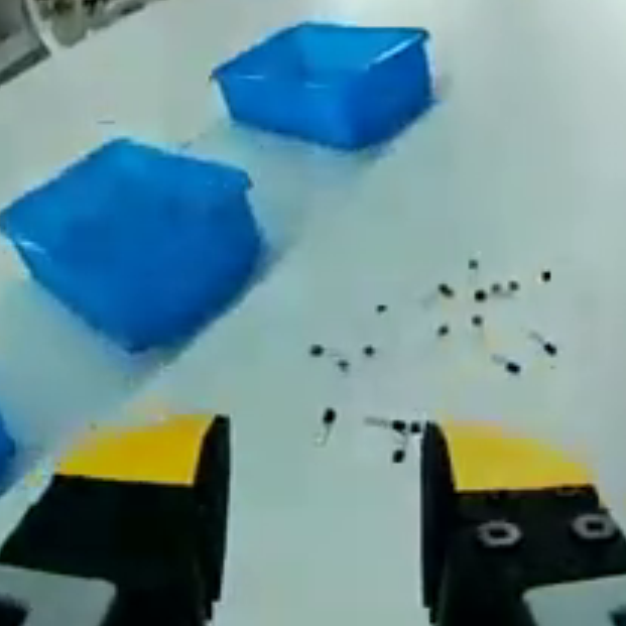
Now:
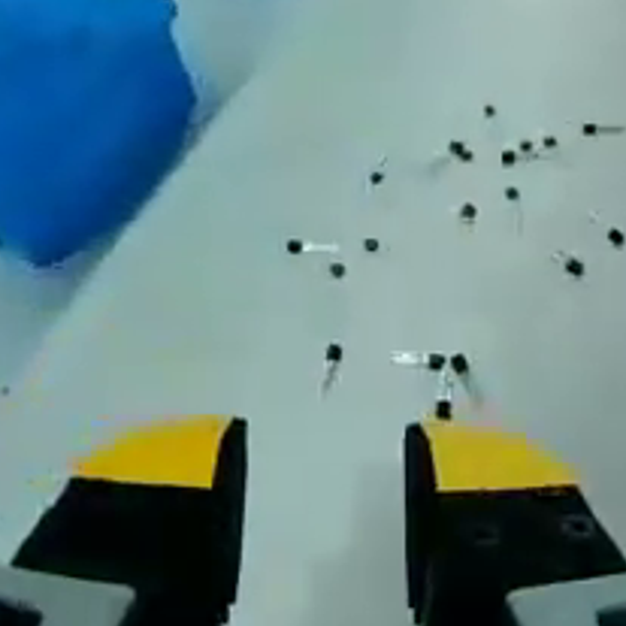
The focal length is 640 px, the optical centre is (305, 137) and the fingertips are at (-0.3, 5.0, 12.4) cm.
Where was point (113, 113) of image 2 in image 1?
[198, 252]
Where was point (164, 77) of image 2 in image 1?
[239, 231]
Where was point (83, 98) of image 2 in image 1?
[177, 238]
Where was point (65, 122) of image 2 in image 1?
[161, 248]
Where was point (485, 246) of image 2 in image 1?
[453, 354]
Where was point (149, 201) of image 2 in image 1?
[219, 316]
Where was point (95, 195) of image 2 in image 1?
[180, 307]
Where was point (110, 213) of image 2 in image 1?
[191, 320]
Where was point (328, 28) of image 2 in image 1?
[373, 207]
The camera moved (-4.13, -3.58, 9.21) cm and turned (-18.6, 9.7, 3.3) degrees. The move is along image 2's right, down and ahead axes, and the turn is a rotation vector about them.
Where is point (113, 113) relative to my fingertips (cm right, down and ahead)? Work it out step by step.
Same point in image 1: (198, 252)
Lens distortion: small
Without the rotation = (198, 252) rotated by (18.6, -9.7, -3.3) degrees = (84, 52)
Shift in y = 52 − 113 = -61 px
Pixels from centre = 52 − 137 = -85 px
Depth = (focal length × move down − pixels from centre × move ahead) / shift = (640 × (-3.58) − (-85) × 9.21) / (-61) = (-2291.2 − (-782.85)) / (-61) = -1508.35 / (-61) = 24.7 cm
Right of the camera ≈ -7.7 cm
Down from the camera ≈ -1.0 cm
Offset = (right, down, depth) − fingertips = (-7.7, -1.0, 24.7) − (-0.3, 5.0, 12.4) = (-7.4, -6.0, 12.3) cm
Between the fingers? no
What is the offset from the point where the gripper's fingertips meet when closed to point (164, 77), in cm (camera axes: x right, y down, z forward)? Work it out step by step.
Same point in image 1: (239, 231)
Lens distortion: small
Without the rotation = (239, 231) rotated by (18.6, -9.7, -3.3) degrees = (125, 28)
Shift in y = 28 − 77 = -49 px
Pixels from centre = 28 − 137 = -109 px
Depth = (focal length × move down − pixels from centre × move ahead) / shift = (640 × (-3.58) − (-109) × 9.21) / (-49) = (-2291.2 − (-1003.89)) / (-49) = -1287.31 / (-49) = 26.3 cm
Right of the camera = (x − centre x) × depth / focal length = (164 − 305) × 26.3 / 640 = -5.8 cm
Down from the camera = (y − centre y) × depth / focal length = (77 − 137) × 26.3 / 640 = -2.5 cm
Offset = (right, down, depth) − fingertips = (-5.8, -2.5, 26.3) − (-0.3, 5.0, 12.4) = (-5.5, -7.5, 13.9) cm
Between the fingers? no
